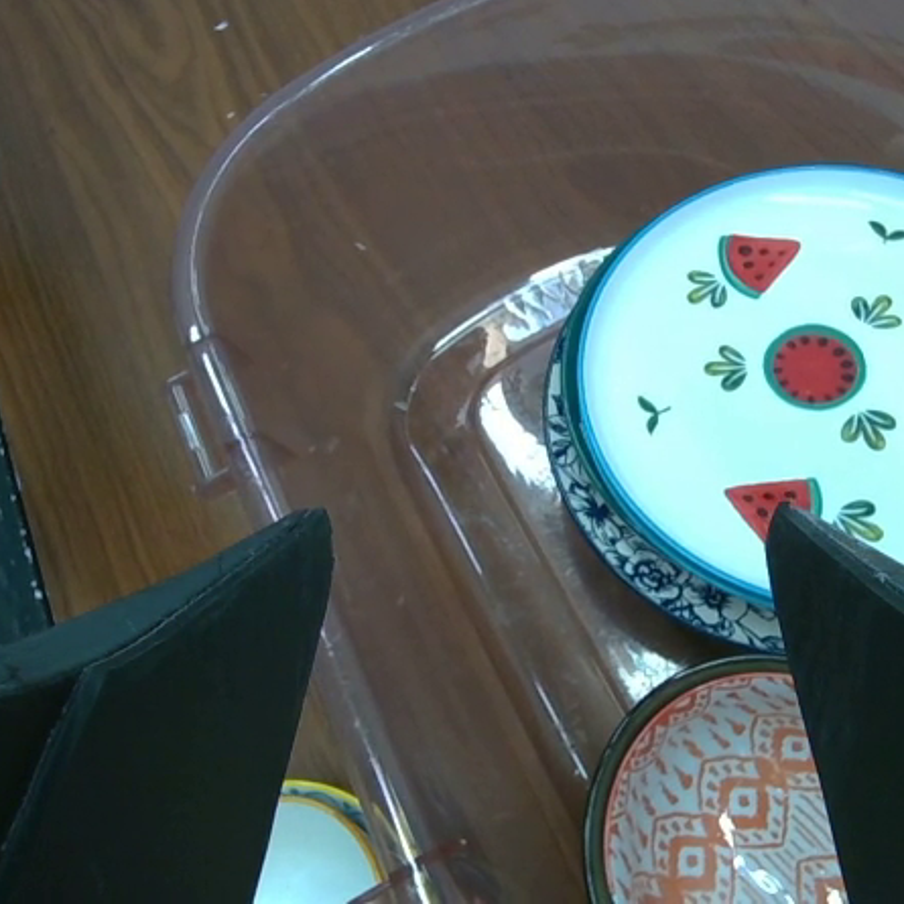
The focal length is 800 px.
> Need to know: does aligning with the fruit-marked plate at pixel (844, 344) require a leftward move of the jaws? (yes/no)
No.
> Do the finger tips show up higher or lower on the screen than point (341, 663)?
Higher.
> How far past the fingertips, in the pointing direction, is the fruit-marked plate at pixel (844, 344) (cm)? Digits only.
16.1
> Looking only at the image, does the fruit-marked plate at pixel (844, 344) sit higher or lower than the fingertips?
Higher.
